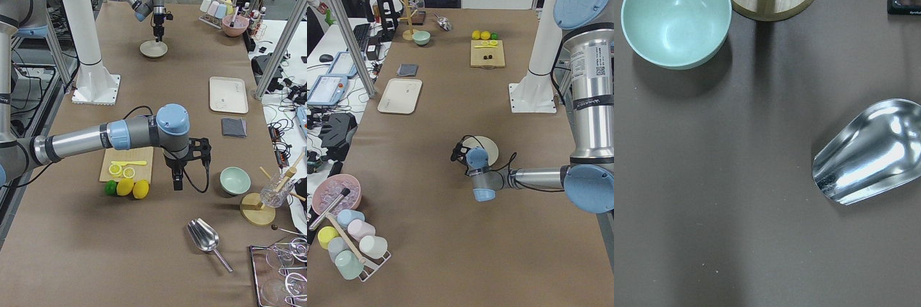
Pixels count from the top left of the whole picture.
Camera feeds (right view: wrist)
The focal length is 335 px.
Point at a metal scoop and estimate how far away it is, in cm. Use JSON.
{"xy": [876, 151], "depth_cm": 39.6}
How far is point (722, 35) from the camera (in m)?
0.41
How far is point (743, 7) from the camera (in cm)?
44.8
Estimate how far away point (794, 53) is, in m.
0.44
